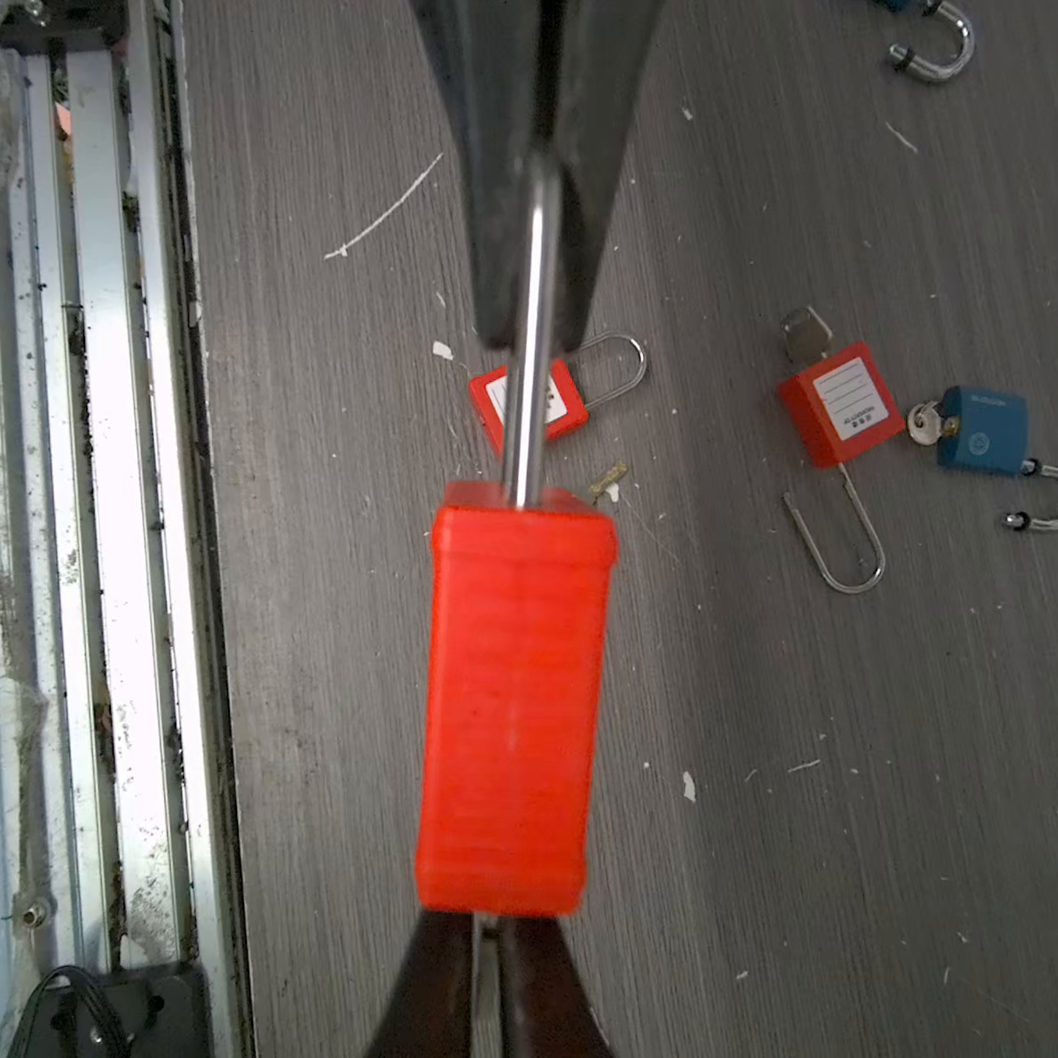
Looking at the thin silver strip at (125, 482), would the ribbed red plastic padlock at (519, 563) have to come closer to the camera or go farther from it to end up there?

farther

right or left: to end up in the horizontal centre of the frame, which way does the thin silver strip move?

right

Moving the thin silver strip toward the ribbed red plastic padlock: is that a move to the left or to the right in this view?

right

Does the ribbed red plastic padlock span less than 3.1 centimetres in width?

yep

